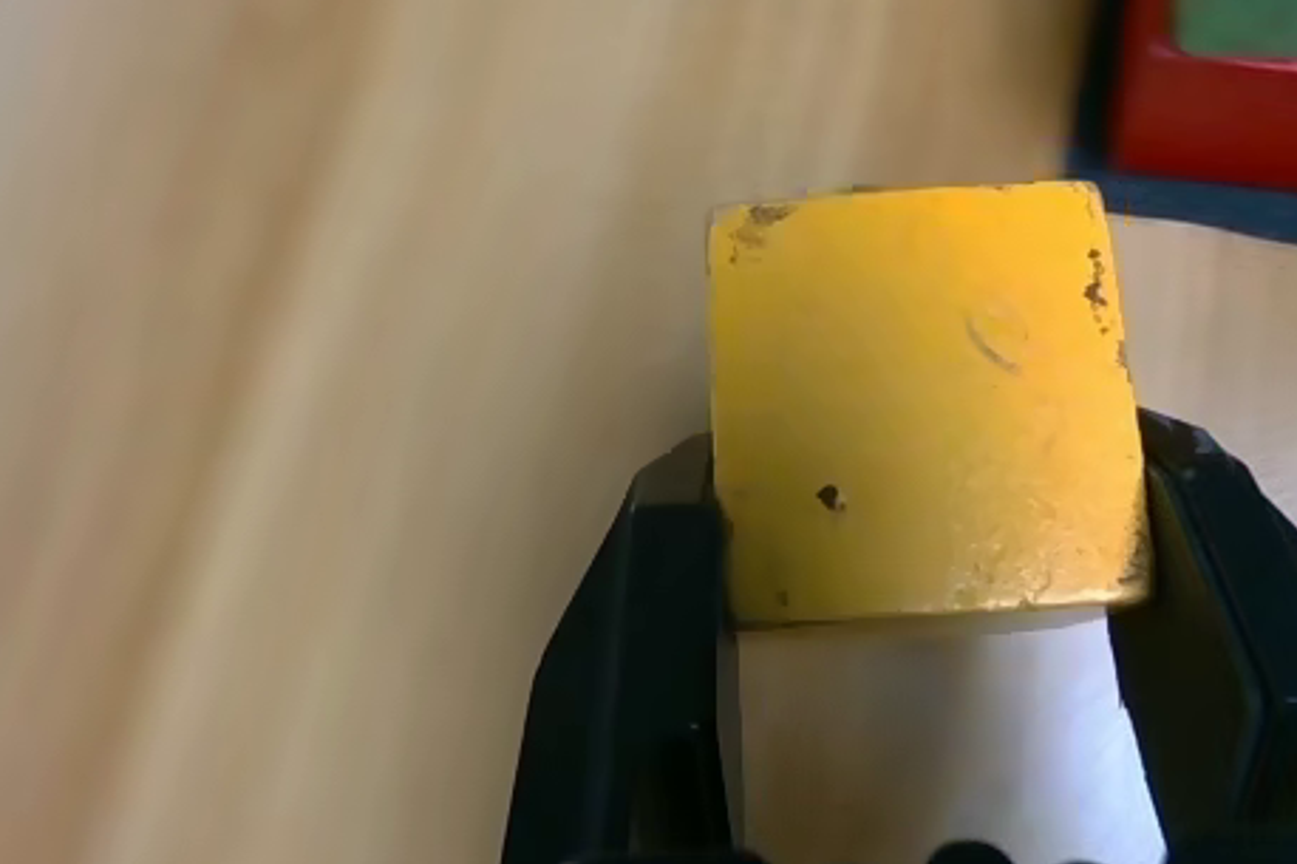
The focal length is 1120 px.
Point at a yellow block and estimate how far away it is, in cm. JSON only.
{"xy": [933, 412], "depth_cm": 10.8}
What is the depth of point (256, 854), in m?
0.187
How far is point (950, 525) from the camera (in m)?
0.105
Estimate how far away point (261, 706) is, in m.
0.192
